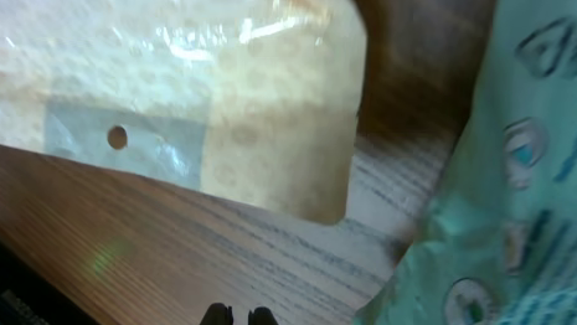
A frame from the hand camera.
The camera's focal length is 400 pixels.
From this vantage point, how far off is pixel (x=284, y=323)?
167 millimeters.
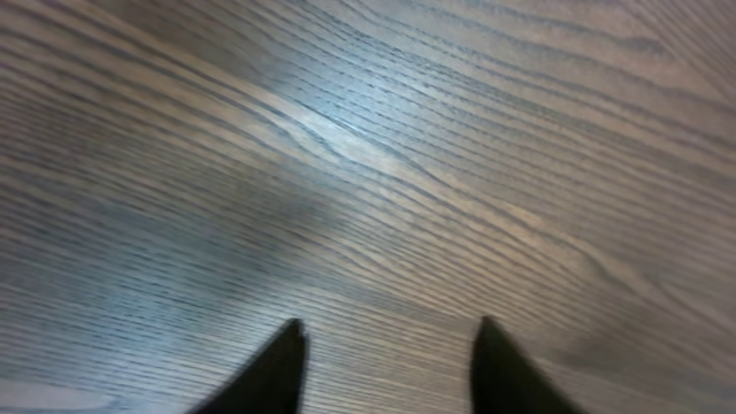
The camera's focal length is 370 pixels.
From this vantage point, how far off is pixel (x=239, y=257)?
176 millimeters.
